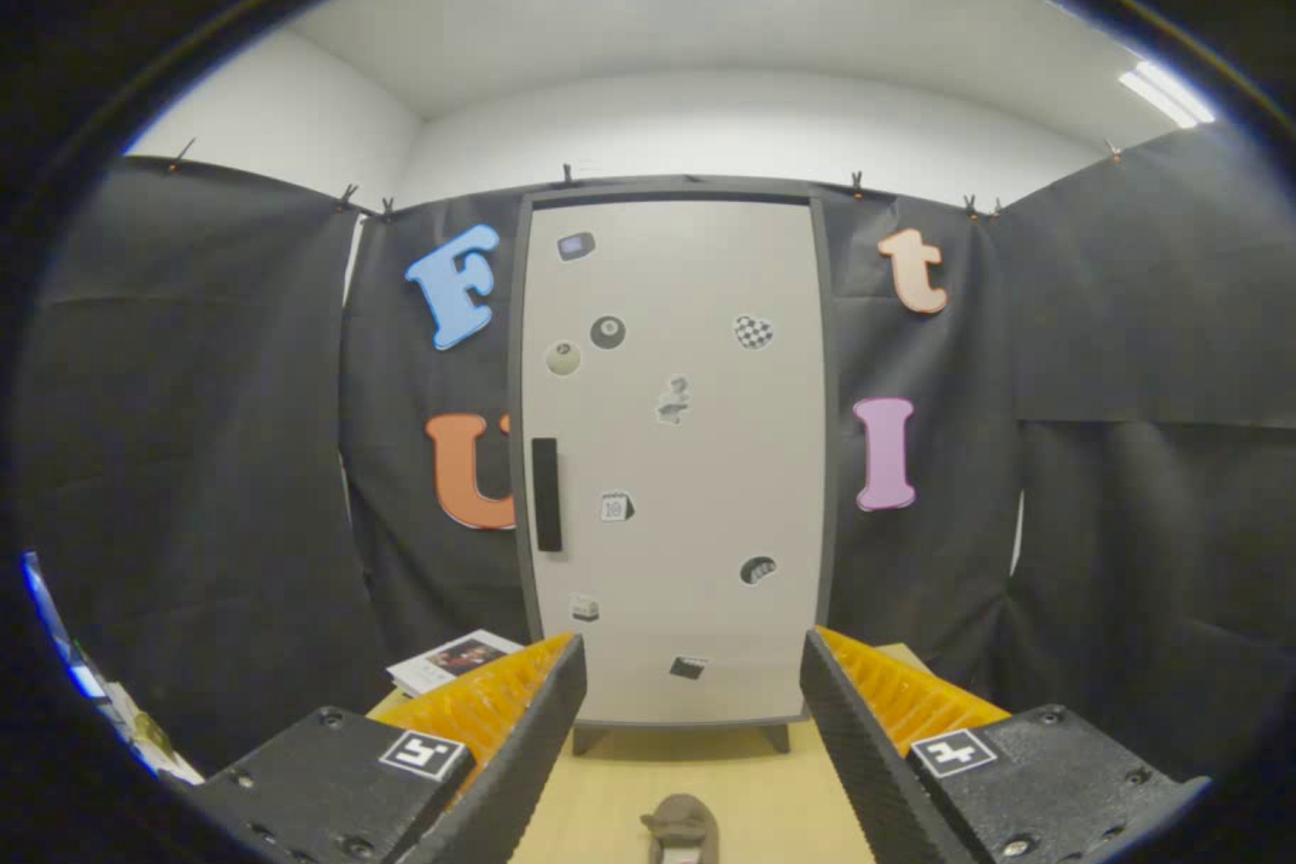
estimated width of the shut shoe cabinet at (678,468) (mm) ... 372
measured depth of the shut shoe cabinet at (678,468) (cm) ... 52
